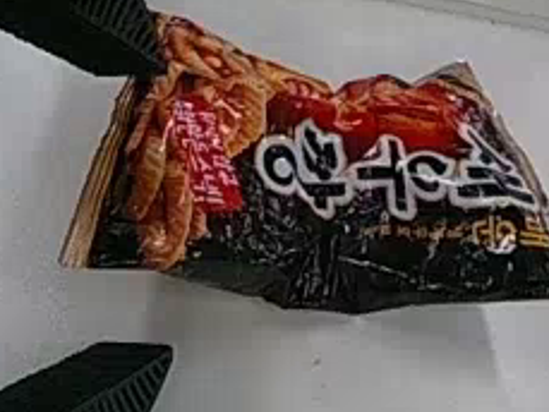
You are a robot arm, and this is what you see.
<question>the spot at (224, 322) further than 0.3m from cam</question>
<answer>No</answer>
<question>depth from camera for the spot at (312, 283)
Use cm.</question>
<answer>Approximately 21.3cm</answer>
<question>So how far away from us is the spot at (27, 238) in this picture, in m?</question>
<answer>Approximately 0.228m</answer>
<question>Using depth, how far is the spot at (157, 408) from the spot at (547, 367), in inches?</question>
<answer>Approximately 6.7in</answer>
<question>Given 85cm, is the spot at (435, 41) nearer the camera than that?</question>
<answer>Yes</answer>
